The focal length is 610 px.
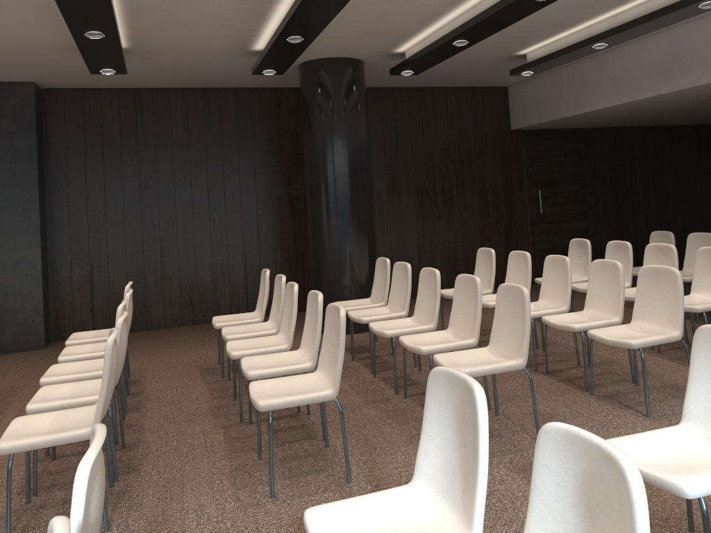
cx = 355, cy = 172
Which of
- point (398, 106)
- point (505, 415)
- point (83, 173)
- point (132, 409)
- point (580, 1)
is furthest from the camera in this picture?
point (398, 106)

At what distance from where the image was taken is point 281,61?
19.8 ft

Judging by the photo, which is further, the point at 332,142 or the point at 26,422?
the point at 332,142

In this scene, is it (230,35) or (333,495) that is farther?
(230,35)

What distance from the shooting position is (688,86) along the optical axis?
6435 mm

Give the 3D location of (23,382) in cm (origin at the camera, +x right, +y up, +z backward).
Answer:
(-312, -197, -571)

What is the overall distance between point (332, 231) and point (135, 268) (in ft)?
9.13

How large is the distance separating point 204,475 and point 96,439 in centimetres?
206

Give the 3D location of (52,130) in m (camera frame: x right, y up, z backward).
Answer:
(-3.80, 0.53, -7.63)

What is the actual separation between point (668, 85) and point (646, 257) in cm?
200

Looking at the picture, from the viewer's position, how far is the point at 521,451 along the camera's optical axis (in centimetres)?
350

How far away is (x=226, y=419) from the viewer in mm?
4337

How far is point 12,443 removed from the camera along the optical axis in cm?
284

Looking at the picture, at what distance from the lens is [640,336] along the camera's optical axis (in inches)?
163

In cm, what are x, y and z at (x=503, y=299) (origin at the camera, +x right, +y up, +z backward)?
(97, -83, -400)

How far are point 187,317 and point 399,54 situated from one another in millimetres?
4351

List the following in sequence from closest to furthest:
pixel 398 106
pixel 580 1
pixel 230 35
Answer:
pixel 580 1
pixel 230 35
pixel 398 106

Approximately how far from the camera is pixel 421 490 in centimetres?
212

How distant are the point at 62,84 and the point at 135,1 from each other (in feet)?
11.0

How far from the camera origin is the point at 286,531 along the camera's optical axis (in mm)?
2795

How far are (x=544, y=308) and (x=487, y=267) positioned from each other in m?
1.28

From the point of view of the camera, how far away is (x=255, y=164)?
27.5ft

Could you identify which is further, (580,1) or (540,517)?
(580,1)
